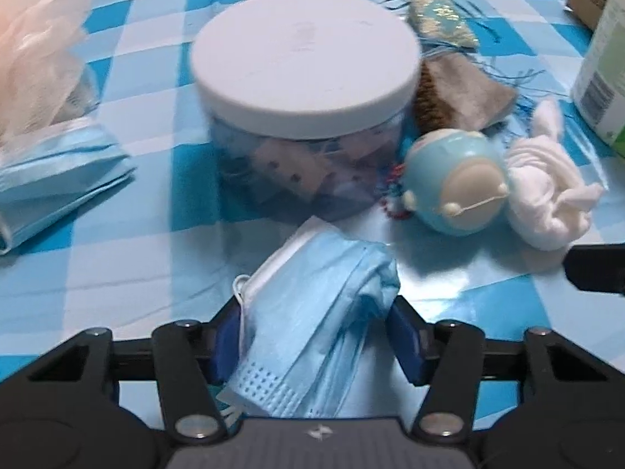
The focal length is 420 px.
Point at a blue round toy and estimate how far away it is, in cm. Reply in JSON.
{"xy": [455, 181], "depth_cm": 15.6}
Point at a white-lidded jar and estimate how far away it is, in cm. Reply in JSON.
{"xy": [307, 78], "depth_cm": 14.7}
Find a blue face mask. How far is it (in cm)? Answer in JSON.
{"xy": [47, 171], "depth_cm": 17.2}
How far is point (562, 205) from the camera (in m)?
0.166
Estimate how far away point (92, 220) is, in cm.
19.1
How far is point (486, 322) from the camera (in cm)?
16.3
